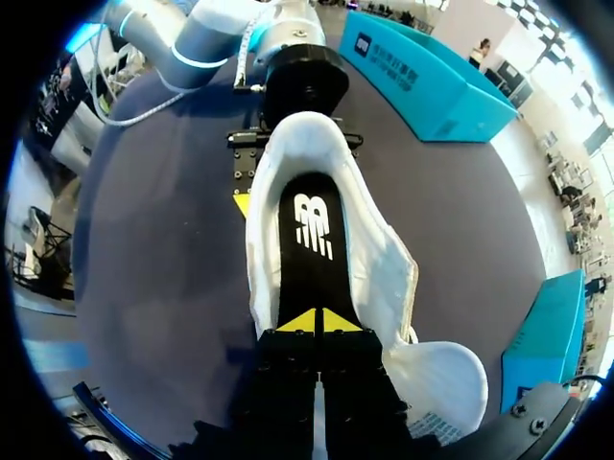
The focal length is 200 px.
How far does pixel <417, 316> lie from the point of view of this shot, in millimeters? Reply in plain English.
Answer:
I'd estimate 198mm.
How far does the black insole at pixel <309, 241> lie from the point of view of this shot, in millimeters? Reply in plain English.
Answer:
I'd estimate 166mm.
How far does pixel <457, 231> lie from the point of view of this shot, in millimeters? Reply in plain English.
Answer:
I'd estimate 243mm.
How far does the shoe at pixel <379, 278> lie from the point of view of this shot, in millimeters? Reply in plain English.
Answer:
I'd estimate 128mm.
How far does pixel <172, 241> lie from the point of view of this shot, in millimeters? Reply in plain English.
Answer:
I'd estimate 181mm.
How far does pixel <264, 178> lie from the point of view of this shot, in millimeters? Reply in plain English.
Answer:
I'd estimate 123mm.
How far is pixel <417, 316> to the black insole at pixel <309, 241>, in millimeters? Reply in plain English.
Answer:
About 152mm.
